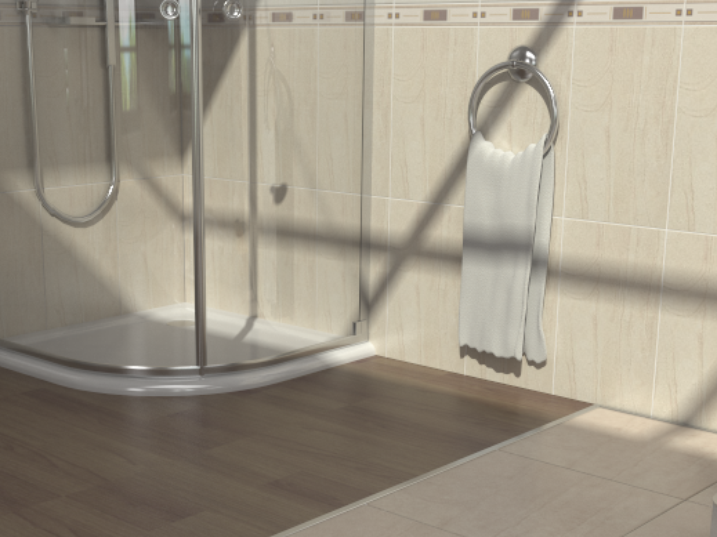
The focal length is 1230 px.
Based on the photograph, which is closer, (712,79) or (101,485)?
(101,485)

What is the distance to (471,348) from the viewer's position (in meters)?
3.64

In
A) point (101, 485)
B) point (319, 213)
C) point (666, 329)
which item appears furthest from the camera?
point (319, 213)

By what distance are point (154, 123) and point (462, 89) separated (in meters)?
0.88

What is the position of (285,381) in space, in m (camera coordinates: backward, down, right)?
(-3.56, 0.33, -0.21)

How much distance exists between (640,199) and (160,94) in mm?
1287

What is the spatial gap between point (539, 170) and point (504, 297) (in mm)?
369

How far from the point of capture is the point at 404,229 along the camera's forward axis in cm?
375

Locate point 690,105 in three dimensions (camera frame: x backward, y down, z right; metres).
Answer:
(-3.11, -0.40, 0.82)

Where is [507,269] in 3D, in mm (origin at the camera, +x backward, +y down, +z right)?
(-3430, 6, 413)

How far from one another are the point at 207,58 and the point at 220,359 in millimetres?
831

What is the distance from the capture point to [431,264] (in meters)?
3.69

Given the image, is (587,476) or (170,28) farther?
(170,28)

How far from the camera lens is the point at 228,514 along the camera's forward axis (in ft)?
8.33

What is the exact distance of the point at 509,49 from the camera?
3.43 meters

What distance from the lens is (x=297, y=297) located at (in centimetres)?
361

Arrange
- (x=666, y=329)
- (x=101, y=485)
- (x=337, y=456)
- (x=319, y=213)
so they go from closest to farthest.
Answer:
(x=101, y=485), (x=337, y=456), (x=666, y=329), (x=319, y=213)

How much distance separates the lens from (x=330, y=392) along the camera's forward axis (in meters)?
3.46

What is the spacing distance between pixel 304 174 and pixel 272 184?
5.2 inches

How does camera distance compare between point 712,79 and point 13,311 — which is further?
point 13,311

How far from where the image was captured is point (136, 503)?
2592 mm

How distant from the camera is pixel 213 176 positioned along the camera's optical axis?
336 cm

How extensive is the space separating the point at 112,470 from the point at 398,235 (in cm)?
132
